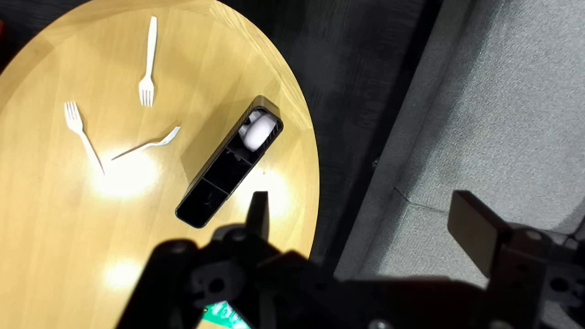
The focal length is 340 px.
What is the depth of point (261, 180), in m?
0.76
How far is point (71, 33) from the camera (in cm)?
56.8
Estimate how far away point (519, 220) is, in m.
1.03
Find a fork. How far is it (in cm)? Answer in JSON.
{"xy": [145, 86], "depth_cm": 61.9}
